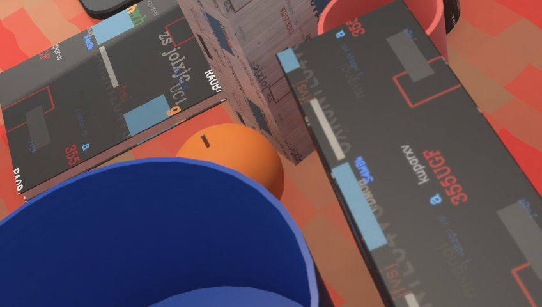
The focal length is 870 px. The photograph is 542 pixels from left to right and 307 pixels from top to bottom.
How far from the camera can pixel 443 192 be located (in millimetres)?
309

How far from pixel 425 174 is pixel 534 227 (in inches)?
1.77

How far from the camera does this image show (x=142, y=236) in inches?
18.65

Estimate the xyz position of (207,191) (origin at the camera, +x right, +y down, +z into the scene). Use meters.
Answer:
(-0.032, 0.019, 0.434)

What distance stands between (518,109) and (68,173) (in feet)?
1.007

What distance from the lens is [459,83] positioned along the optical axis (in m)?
0.341

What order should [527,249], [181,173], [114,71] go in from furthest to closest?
[114,71] → [181,173] → [527,249]

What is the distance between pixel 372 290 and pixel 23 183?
0.891ft

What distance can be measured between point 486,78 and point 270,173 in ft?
0.520

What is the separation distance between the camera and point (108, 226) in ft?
1.523

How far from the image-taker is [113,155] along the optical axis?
616mm

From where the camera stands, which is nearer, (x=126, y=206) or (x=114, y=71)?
(x=126, y=206)

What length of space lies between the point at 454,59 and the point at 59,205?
0.276 m

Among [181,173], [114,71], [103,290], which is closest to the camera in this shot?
[181,173]

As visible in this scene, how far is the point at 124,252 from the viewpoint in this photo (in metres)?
0.480

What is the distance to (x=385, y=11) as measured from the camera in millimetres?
383

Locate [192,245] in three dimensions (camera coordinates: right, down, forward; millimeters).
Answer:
(-43, 50, 479)

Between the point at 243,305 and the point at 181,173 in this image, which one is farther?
the point at 243,305

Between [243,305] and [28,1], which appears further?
[28,1]

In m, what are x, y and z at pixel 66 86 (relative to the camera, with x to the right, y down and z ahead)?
(-0.157, -0.052, 0.671)

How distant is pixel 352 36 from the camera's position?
0.379 meters

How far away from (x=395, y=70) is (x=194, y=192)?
0.134 m

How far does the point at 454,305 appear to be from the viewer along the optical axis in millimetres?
279
